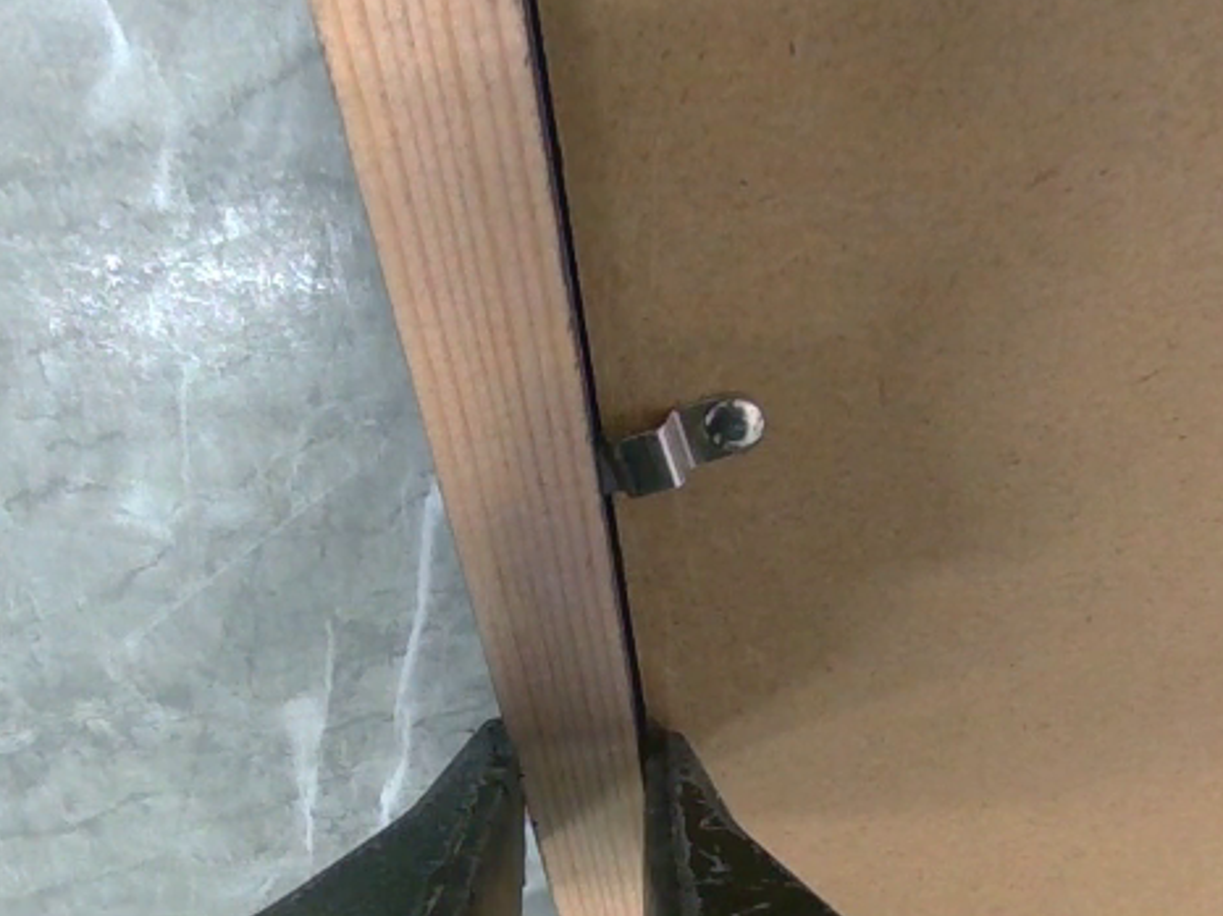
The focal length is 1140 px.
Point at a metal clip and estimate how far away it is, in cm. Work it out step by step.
Position in the image: (715, 426)
Endpoints: (610, 483), (756, 407)
Apparent span = √((756 - 610)² + (483 - 407)²) = 165 px
Physical span ≈ 1.8 cm
Depth = focal length × physical span / apparent span = 1140 × 1.8 / 165 = 12.4 cm
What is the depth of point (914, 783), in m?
0.16
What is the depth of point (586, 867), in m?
0.16
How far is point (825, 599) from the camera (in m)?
0.14
